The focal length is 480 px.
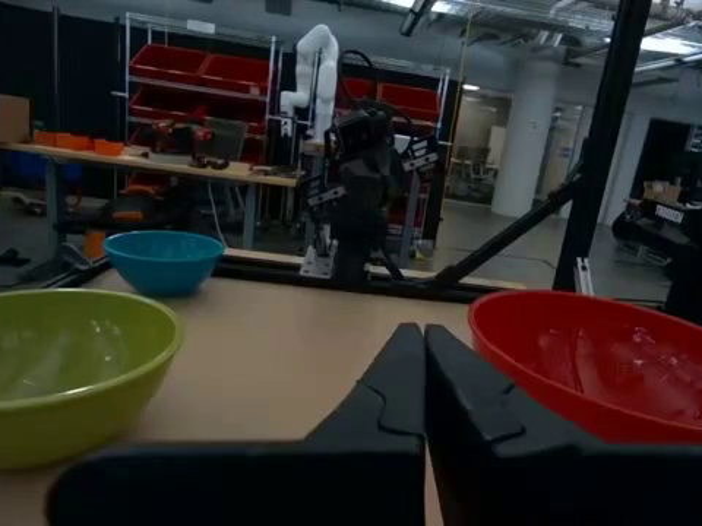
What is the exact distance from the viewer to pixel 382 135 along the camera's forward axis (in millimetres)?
635

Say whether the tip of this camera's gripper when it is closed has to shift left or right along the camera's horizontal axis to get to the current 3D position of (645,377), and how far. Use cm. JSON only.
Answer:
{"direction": "right", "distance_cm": 26.9}

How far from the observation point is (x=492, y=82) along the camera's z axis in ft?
16.053

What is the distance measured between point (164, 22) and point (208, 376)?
408.6cm

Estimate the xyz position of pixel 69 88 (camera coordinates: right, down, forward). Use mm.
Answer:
(-2120, -1321, 3749)

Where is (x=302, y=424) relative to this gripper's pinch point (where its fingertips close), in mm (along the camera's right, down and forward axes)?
(-62, 126, 321)

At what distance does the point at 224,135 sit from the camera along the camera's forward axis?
3.326 meters

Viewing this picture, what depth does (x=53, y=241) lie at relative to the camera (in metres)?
3.147

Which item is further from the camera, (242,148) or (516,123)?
(516,123)

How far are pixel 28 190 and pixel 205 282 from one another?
12.302 ft

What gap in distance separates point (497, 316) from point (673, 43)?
5.411 meters

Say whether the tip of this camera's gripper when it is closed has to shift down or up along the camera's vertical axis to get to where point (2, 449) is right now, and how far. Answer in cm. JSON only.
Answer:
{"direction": "down", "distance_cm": 9.6}

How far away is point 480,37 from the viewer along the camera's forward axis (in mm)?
4782

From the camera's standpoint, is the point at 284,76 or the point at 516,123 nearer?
the point at 284,76

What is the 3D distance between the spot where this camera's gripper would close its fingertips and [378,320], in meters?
0.575

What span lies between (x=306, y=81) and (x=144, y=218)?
1.148 m

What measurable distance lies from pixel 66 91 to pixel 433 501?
14.150 ft

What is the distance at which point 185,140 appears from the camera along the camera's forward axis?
3.010 meters

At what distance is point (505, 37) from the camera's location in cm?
477.8

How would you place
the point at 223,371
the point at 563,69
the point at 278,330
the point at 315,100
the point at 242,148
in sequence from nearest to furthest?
the point at 223,371, the point at 278,330, the point at 315,100, the point at 242,148, the point at 563,69

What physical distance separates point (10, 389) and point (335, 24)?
4863 mm

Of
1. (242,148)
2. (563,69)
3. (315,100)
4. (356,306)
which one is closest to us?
(356,306)

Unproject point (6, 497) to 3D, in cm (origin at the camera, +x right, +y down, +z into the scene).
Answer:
(-22.4, 15.4, 32.5)

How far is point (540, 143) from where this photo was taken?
487.8 cm

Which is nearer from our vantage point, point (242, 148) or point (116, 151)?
point (116, 151)

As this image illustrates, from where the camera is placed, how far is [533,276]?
3.249 m

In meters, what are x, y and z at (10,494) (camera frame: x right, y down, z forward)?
(-0.223, 0.153, 0.327)
